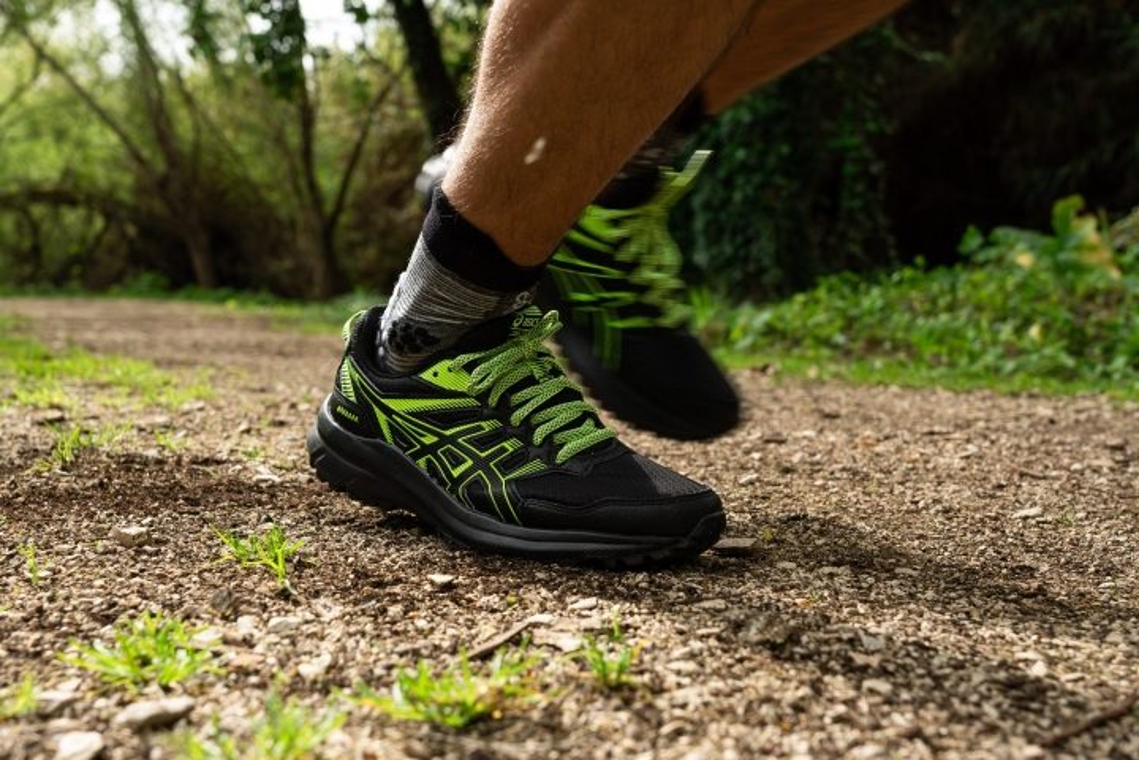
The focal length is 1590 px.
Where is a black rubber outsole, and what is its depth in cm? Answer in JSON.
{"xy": [478, 529], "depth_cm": 104.7}
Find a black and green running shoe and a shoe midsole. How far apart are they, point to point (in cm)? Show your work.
Black and green running shoe: at (502, 453), depth ≈ 105.8 cm
Shoe midsole: at (442, 502), depth ≈ 106.8 cm
Gap across the image ≈ 5.3 cm
Depth gap = 106.8 - 105.8 = 1.0 cm
Distance = √(gap across the image² + depth gap²) = √(5.3² + 1.0²) = 5.4 cm
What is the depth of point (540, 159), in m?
0.953
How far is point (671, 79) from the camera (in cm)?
94.7
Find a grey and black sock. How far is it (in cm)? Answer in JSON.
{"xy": [448, 290], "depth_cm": 101.5}
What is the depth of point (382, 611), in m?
0.936
